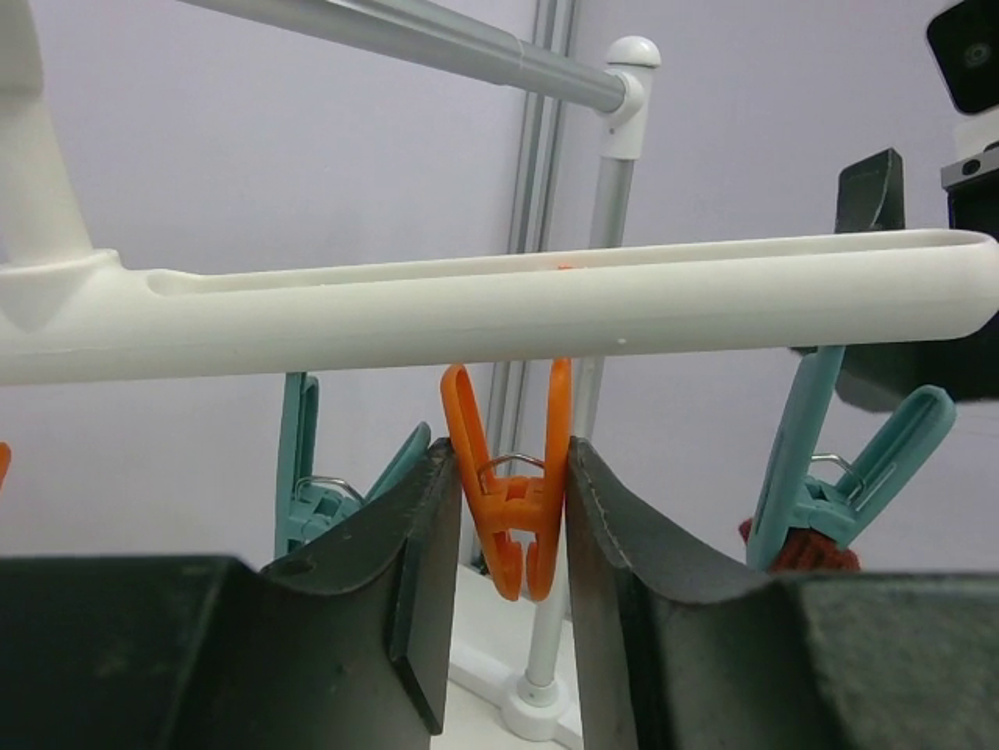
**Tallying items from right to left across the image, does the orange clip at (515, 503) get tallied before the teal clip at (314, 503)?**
yes

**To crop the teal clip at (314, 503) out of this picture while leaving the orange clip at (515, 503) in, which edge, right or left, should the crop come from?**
left

